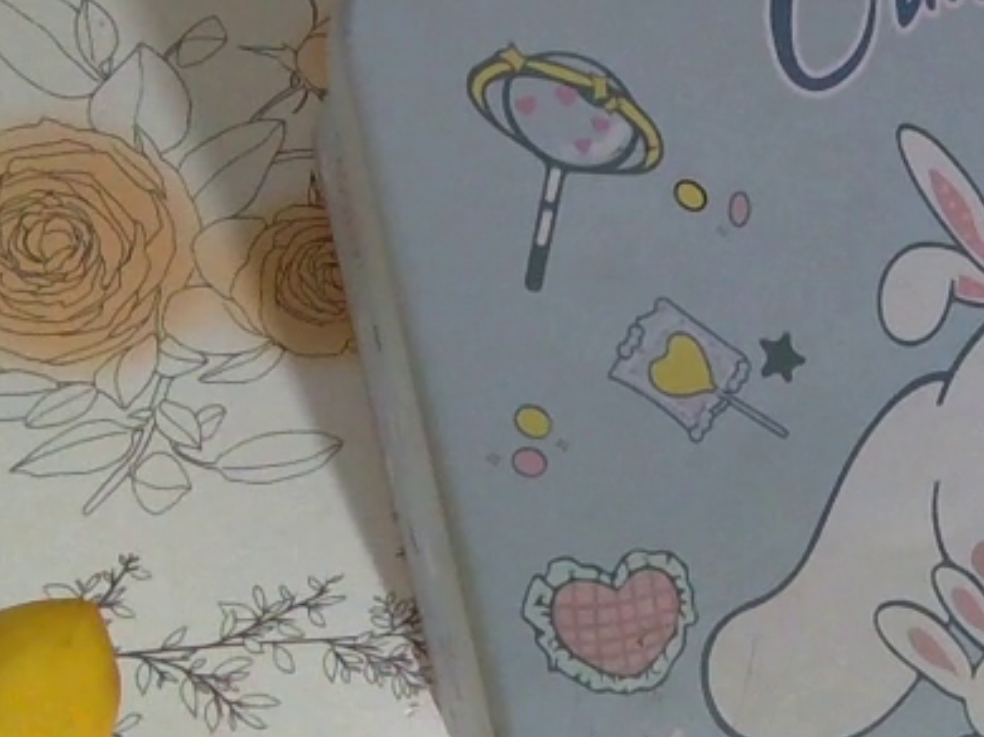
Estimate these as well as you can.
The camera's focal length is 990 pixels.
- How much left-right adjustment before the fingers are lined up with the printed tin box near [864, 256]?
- Approximately 1.2in to the right.
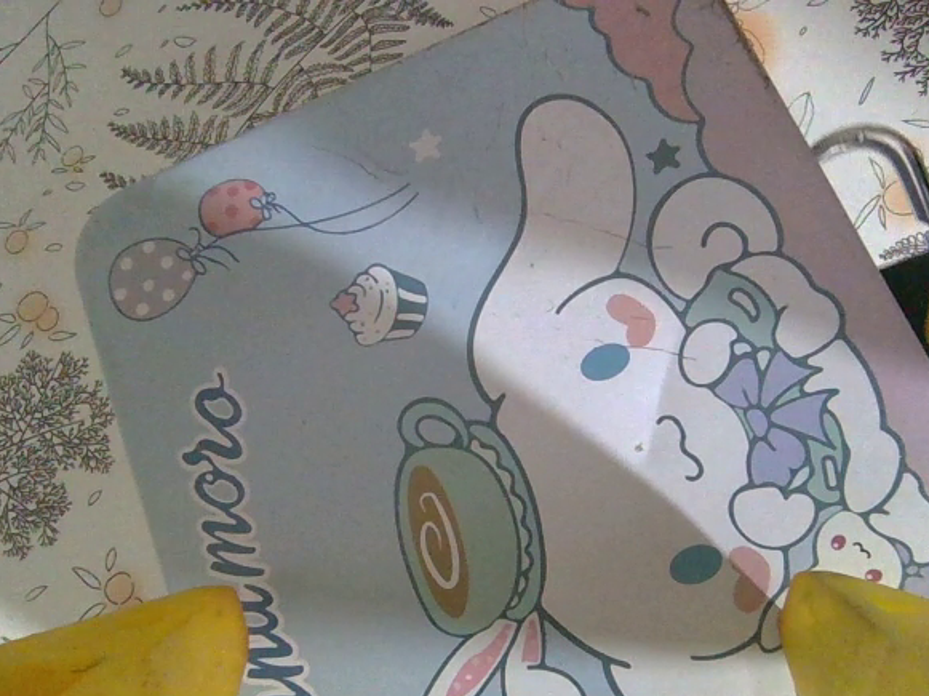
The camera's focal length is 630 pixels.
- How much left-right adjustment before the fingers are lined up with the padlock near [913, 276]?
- Approximately 3.2in to the right.
